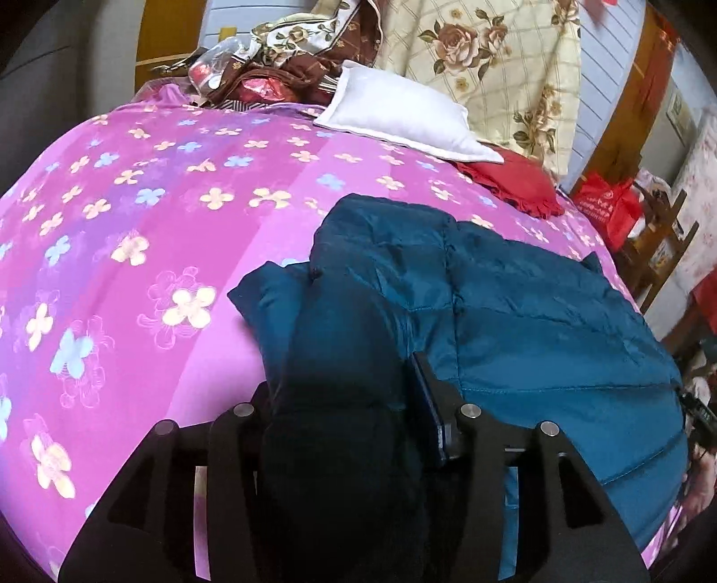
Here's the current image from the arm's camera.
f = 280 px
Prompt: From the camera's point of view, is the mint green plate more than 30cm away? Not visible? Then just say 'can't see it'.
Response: can't see it

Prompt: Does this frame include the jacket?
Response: yes

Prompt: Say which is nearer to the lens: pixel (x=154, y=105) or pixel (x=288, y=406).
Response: pixel (x=288, y=406)

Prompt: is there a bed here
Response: yes

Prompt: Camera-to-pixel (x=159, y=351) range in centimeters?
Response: roughly 13.7cm

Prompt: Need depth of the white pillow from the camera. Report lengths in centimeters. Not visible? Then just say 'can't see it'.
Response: roughly 52.0cm

